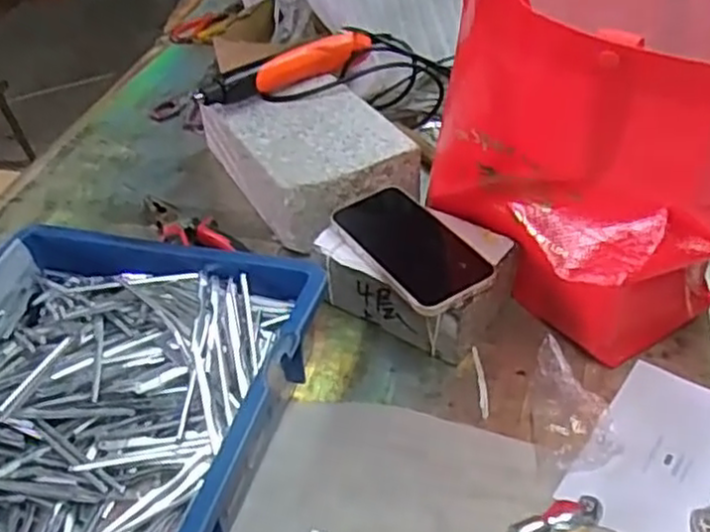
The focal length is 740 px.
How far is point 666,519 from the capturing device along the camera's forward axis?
0.472m

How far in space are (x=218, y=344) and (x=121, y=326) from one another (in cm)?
8.7

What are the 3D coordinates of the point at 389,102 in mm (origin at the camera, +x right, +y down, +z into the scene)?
(39, -188, 850)

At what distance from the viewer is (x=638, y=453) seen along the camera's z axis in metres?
0.506

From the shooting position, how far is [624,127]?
43.2 centimetres

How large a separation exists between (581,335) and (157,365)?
321mm

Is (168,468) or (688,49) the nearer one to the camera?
(168,468)

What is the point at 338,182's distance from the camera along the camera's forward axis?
654 millimetres

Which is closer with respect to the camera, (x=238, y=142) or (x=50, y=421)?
(x=50, y=421)

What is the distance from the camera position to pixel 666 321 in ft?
1.852

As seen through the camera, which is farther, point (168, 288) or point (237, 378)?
point (168, 288)

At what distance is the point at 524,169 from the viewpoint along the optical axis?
0.509 m

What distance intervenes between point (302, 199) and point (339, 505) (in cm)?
27.0

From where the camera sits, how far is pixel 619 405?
534mm

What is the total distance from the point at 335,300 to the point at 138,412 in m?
0.191

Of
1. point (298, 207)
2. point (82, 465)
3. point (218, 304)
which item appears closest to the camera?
point (82, 465)

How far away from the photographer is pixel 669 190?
47.3 centimetres

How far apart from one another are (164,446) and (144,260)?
0.172 meters

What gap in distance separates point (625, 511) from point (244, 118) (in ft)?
1.603

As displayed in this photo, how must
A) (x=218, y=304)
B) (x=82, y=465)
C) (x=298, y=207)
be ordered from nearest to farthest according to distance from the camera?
1. (x=82, y=465)
2. (x=218, y=304)
3. (x=298, y=207)

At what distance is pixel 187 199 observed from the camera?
771 millimetres

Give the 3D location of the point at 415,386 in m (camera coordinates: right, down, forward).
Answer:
(0.047, 0.093, 0.568)

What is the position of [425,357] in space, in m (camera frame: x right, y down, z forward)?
(0.057, 0.074, 0.591)
